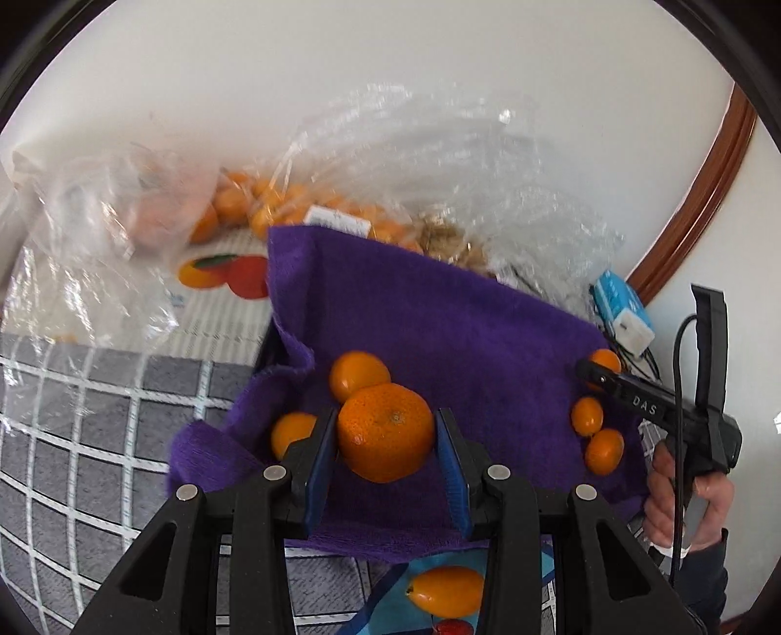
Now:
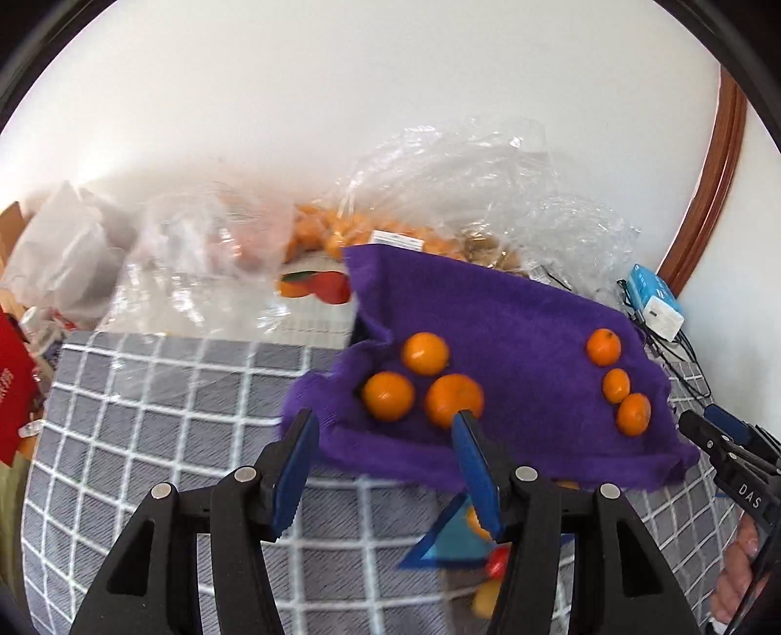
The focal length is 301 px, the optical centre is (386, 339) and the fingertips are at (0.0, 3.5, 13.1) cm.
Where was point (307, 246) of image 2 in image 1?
[230, 221]
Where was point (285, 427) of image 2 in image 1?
[171, 487]
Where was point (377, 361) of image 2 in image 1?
[294, 389]
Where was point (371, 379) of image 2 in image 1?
[280, 423]
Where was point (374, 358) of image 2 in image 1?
[289, 387]
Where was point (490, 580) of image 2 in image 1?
out of view
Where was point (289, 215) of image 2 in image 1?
[211, 184]
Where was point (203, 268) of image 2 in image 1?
[100, 250]
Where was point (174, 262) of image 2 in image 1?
[71, 242]
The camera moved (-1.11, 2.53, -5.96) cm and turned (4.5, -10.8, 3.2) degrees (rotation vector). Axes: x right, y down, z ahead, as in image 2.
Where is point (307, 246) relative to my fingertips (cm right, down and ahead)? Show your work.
In image 1: (230, 221)
Lens distortion: too large to triangulate
Depth by eye ≈ 33.1 cm
Right of the camera ≈ -9.2 cm
Down from the camera ≈ -10.8 cm
From the fingertips = (right, down, depth) − fingertips = (-9.2, -10.8, 33.1) − (0.0, 3.5, 13.1) = (-9.2, -14.3, 20.0) cm
If I closed now, would that point be between the fingertips? no
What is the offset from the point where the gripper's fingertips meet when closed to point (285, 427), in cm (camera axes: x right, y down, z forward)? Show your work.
In image 1: (171, 487)
Lens distortion: too large to triangulate
Depth by eye ≈ 16.5 cm
Right of the camera ≈ -5.9 cm
Down from the camera ≈ 5.2 cm
From the fingertips = (right, down, depth) − fingertips = (-5.9, 5.2, 16.5) − (0.0, 3.5, 13.1) = (-5.9, 1.7, 3.4) cm
If I closed now, would that point be between the fingertips? no
